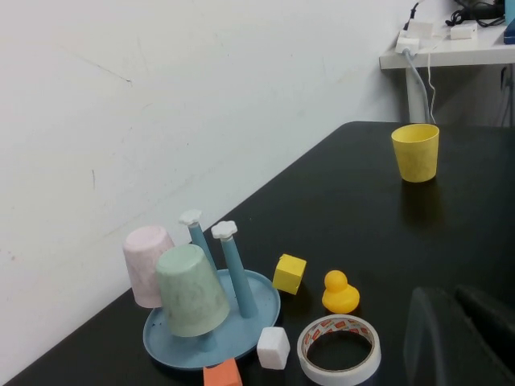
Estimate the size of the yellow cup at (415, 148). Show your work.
Actual span ≈ 10.8 cm
Edges: (415, 124), (415, 182)
Apparent span = 182 − 124 = 58 px
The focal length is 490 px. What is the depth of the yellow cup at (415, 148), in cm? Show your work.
Depth = focal length × actual span / apparent span = 490 × 10.8 / 58 = 91.2 cm
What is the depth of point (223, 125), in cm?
90.7
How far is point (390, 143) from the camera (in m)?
1.073
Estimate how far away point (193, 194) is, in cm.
87.6
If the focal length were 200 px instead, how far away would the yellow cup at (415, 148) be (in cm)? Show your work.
Depth = focal length × actual span / apparent span = 200 × 10.8 / 58 = 37.2 cm
